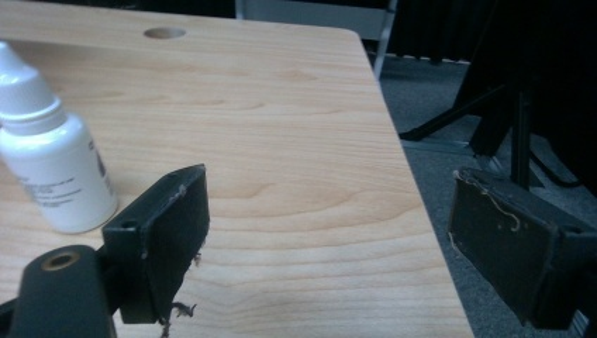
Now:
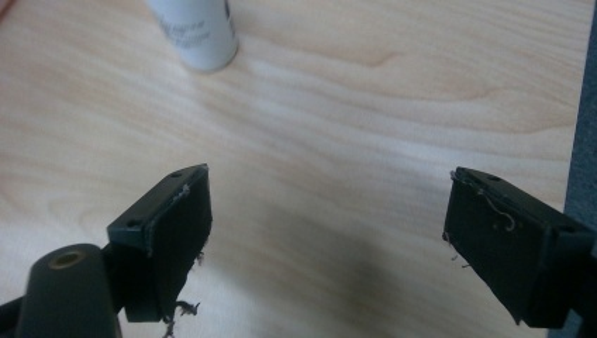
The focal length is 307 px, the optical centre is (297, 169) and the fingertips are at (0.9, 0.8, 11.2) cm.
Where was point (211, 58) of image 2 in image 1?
[85, 216]
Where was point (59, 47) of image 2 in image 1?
out of view
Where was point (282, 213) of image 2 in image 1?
out of view
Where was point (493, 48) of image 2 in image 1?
[342, 168]
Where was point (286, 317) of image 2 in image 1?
out of view
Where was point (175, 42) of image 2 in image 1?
[42, 205]
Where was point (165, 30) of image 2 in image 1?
[30, 193]
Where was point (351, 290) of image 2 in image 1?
out of view
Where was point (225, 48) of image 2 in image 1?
[101, 205]
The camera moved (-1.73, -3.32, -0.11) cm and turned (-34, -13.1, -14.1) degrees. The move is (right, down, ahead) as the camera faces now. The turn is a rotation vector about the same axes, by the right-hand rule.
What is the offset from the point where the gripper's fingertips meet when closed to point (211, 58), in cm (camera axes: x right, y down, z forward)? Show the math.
Match in image 1: (85, 216)
Lens distortion: small
With the camera's turn undone = (85, 216) rotated by (34, 13.1, 14.1) degrees = (174, -17)
Disparity in y = -17 - 58 = -75 px
Pixels from centre = -17 - 169 = -186 px
Depth = (focal length * move down - pixels from centre * move ahead) / disparity = (307 * (-3.32) - (-186) * (-0.11)) / (-75) = (-1019.24 - 20.46) / (-75) = -1039.7 / (-75) = 13.9 cm
Right of the camera = (x - centre x) * depth / focal length = (211 - 297) * 13.9 / 307 = -3.9 cm
Down from the camera = (y - centre y) * depth / focal length = (58 - 169) * 13.9 / 307 = -5.0 cm
From the fingertips = (right, down, depth) - fingertips = (-3.9, -5.0, 13.9) - (0.9, 0.8, 11.2) = (-4.8, -5.8, 2.7) cm
Between the fingers? no
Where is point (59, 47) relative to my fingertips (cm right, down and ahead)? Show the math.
Match in image 1: out of view, so can't triangulate
Depth: about 15.2 cm
Right of the camera: about -11.9 cm
Down from the camera: about -6.2 cm
From the fingertips = (right, down, depth) - fingertips = (-11.9, -6.2, 15.2) - (0.9, 0.8, 11.2) = (-12.8, -7.0, 4.0) cm
Between the fingers? no
